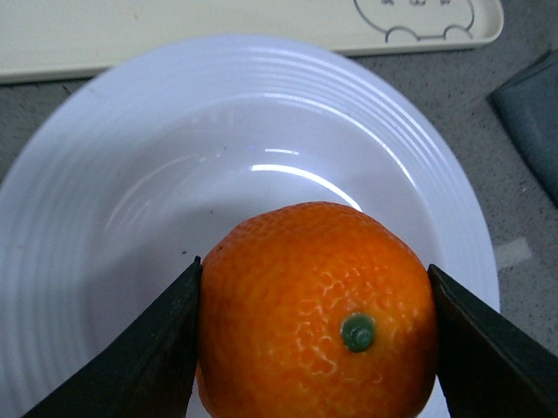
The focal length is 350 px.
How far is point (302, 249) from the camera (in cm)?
8.1
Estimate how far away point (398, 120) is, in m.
0.18
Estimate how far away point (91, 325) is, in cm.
12.0
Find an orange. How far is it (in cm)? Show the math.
Position in the image: (301, 269)
Endpoints: (200, 310), (434, 310)
Span in the image = 434 - 200 = 234 px
True span ≈ 5.7 cm
Distance = focal length * true span / span in the image = 350 * 5.7 / 234 = 8.5 cm
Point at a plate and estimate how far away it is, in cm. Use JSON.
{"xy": [210, 132], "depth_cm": 15.7}
